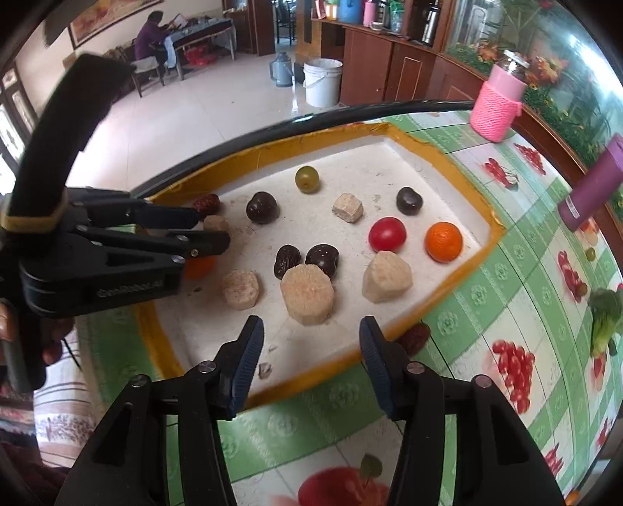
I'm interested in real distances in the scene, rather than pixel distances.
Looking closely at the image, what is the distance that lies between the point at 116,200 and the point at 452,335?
279mm

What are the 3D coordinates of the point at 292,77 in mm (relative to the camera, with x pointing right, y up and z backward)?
(-163, 1751, -1804)

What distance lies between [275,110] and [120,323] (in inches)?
76.01

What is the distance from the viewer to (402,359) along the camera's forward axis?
0.08 m

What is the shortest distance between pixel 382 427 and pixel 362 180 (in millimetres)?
229

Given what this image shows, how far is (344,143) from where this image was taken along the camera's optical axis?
248 millimetres

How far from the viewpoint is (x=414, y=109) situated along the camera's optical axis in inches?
12.47

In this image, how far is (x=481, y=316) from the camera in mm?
172

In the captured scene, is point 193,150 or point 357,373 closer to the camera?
point 357,373

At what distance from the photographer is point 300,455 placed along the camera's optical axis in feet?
0.42

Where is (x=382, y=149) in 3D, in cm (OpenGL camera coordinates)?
(8.9, 13.5, -26.1)

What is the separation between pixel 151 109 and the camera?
72.74 inches

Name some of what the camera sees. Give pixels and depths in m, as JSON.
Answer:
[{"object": "fruit-print tablecloth", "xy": [487, 296], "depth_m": 0.180}, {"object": "red date", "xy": [419, 337], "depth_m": 0.155}]

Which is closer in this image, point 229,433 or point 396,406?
point 396,406

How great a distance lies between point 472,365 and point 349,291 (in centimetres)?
12.9

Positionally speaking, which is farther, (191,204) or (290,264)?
(191,204)

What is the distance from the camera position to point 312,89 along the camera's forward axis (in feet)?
4.93

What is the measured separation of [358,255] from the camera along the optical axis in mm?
197
